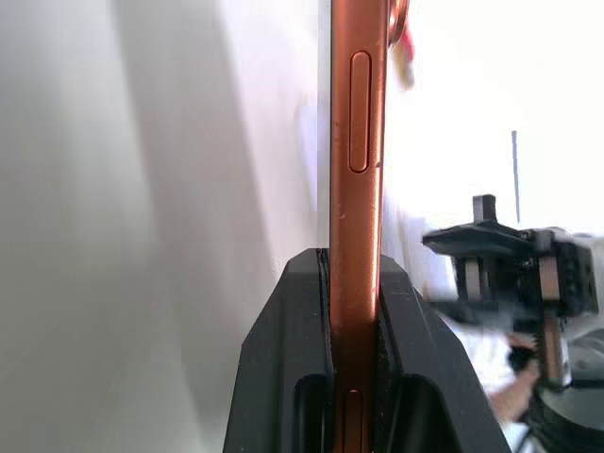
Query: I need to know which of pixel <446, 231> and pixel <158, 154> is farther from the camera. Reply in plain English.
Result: Comparing how far pixel <446, 231> and pixel <158, 154> are from the camera, the farther is pixel <446, 231>.
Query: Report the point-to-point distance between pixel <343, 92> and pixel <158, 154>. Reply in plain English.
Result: From pixel <343, 92> to pixel <158, 154> it is 7.9 centimeters.
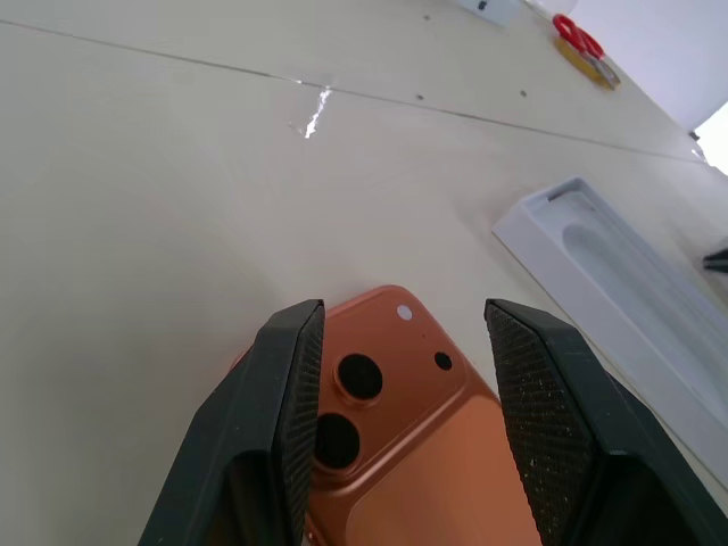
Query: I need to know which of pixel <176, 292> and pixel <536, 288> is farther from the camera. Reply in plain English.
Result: Comparing how far pixel <176, 292> and pixel <536, 288> are from the camera, the farther is pixel <536, 288>.
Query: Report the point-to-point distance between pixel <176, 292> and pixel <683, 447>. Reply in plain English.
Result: From pixel <176, 292> to pixel <683, 447> it is 22.5 centimeters.
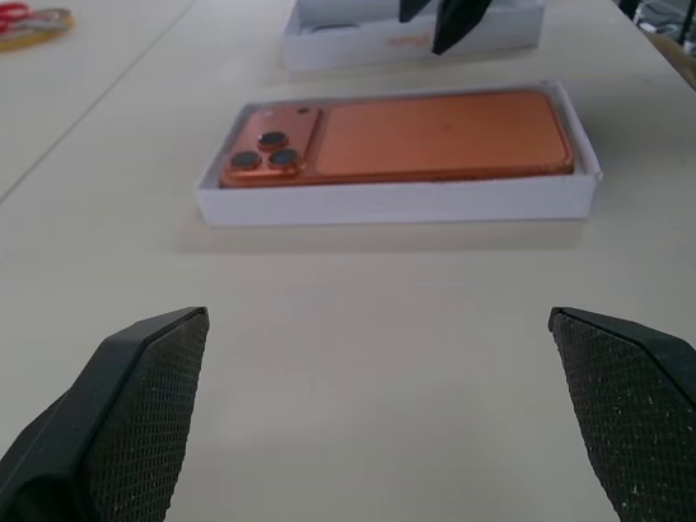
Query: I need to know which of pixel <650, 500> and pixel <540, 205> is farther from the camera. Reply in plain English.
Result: Comparing how far pixel <650, 500> and pixel <540, 205> are from the camera, the farther is pixel <540, 205>.
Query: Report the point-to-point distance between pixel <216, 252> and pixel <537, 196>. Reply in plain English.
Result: From pixel <216, 252> to pixel <537, 196> it is 14.0 centimeters.
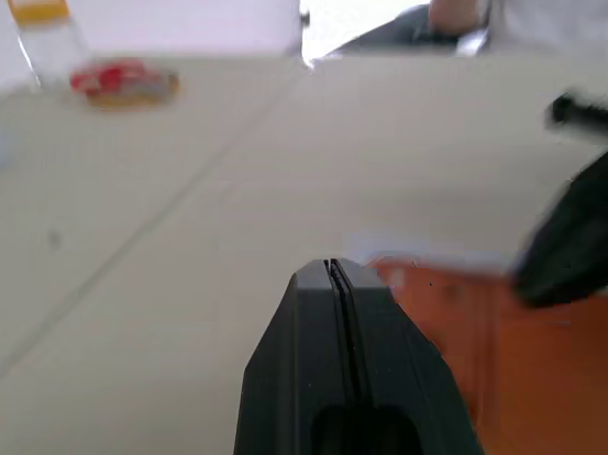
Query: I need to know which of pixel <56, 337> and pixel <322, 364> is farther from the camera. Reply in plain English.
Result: Comparing how far pixel <56, 337> and pixel <322, 364> are from the camera, the farther is pixel <56, 337>.
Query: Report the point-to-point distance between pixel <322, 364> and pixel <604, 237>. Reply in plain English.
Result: From pixel <322, 364> to pixel <604, 237> it is 10.6 centimeters.
